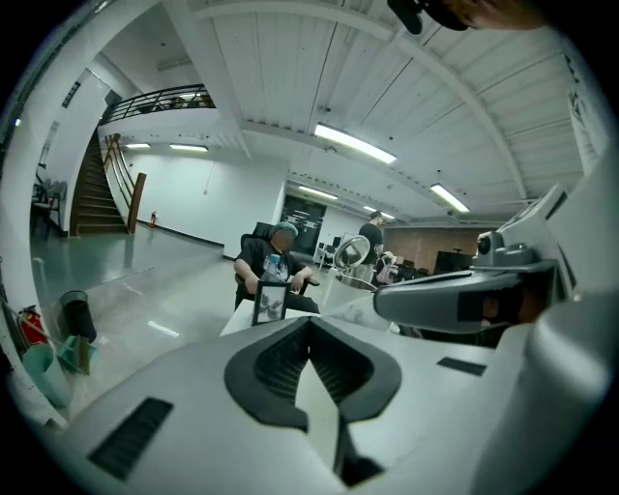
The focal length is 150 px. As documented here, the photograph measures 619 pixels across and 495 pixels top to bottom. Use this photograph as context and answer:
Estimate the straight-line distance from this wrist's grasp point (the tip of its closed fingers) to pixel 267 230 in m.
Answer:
1.34

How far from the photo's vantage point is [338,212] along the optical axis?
4.92 metres

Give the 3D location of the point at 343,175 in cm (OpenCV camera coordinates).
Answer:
(90.5, -184.4, 349.9)

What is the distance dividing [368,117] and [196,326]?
3.22 m

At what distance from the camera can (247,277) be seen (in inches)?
33.19

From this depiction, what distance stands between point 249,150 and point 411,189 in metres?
3.75

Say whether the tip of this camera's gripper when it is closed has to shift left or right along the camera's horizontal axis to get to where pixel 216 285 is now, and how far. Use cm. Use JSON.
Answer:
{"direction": "left", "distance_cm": 149.8}

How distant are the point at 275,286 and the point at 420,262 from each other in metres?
5.16

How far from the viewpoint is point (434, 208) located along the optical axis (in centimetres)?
330.9

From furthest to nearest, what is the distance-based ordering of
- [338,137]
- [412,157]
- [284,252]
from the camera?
[412,157]
[338,137]
[284,252]

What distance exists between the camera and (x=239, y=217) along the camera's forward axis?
3397 mm

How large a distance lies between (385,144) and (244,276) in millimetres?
2697

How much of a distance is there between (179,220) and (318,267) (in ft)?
15.25

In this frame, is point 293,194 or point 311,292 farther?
point 293,194

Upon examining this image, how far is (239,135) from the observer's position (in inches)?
87.75

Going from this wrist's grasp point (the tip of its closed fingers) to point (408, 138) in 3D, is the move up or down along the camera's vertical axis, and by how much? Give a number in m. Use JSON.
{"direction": "up", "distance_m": 1.638}

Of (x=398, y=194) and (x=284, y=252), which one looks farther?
(x=398, y=194)

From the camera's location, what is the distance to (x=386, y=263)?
11.149 feet

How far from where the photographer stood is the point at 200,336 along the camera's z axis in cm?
104.3

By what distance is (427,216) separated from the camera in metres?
4.03

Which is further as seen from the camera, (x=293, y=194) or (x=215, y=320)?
(x=293, y=194)

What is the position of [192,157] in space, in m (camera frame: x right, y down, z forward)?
(-3.155, -2.447, 2.981)

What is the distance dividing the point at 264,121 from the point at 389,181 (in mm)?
2914

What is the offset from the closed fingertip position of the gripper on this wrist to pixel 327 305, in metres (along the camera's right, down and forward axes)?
(0.046, 0.120, 0.295)

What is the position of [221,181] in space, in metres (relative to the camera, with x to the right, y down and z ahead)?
(-2.238, -1.672, 3.217)

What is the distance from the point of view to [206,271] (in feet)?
7.99

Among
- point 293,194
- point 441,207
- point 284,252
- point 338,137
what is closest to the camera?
point 284,252
